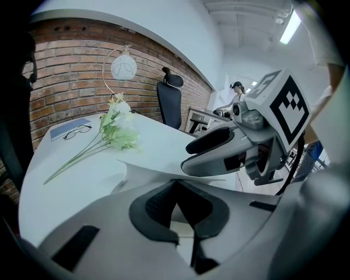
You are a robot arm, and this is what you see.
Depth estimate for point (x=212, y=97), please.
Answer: The depth at point (x=212, y=97) is 91.8 in.
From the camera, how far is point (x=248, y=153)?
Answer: Point (x=248, y=153) sits 2.9 in from the camera.
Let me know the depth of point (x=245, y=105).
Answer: From where the picture was taken, point (x=245, y=105) is about 3.7 in away.
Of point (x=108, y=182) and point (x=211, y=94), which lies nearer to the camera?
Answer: Comparing how far point (x=108, y=182) and point (x=211, y=94) are from the camera, the nearer is point (x=108, y=182).
